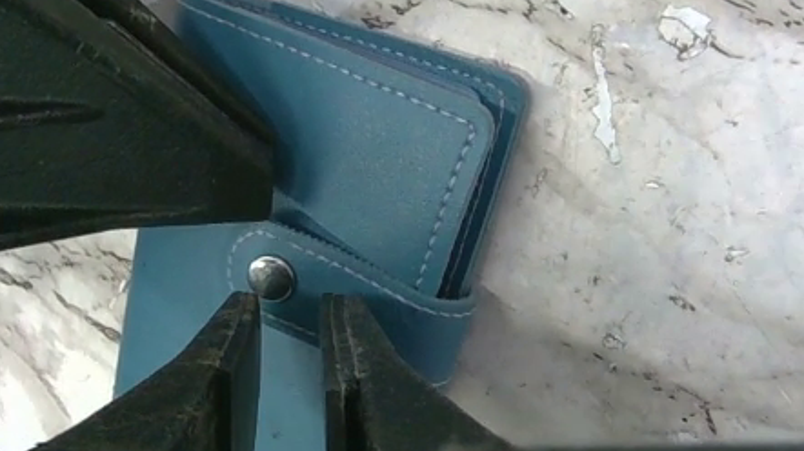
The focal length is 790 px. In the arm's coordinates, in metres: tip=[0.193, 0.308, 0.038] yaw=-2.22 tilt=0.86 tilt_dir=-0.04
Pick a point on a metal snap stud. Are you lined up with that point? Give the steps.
Metal snap stud: at (273, 279)
Spot straight below the gripper: (317, 297)
Error right in the picture ≈ -0.010 m
Error up in the picture ≈ 0.003 m
Picture right, in the arm's axes = (cos(yaw), sin(yaw)) = (cos(-2.22), sin(-2.22)) = (-0.605, -0.797)
Picture up, in the arm's axes = (-sin(yaw), cos(yaw)) = (0.797, -0.605)
Move = error right × picture right + error up × picture up = -0.010 × (-0.605, -0.797) + 0.003 × (0.797, -0.605) = (0.008, 0.006) m
Target = tip + move = (0.193, 0.308) + (0.008, 0.006) = (0.201, 0.314) m
Distance to move = √(0.008² + 0.006²) = 0.010 m
Lined up (within 0.02 m)? 0.010 < 0.02, so yes
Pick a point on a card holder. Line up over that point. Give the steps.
Card holder: at (395, 115)
Spot straight below the gripper: (317, 297)
Error right in the picture ≈ 0.017 m
Error up in the picture ≈ 0.037 m
Picture right, in the arm's axes = (cos(yaw), sin(yaw)) = (cos(-2.22), sin(-2.22)) = (-0.605, -0.797)
Picture up, in the arm's axes = (-sin(yaw), cos(yaw)) = (0.797, -0.605)
Move = error right × picture right + error up × picture up = 0.017 × (-0.605, -0.797) + 0.037 × (0.797, -0.605) = (0.019, -0.036) m
Target = tip + move = (0.193, 0.308) + (0.019, -0.036) = (0.212, 0.272) m
Distance to move = √(0.019² + (-0.036)²) = 0.041 m
Lined up already (within 0.02 m)? 0.041 ≥ 0.02, so no
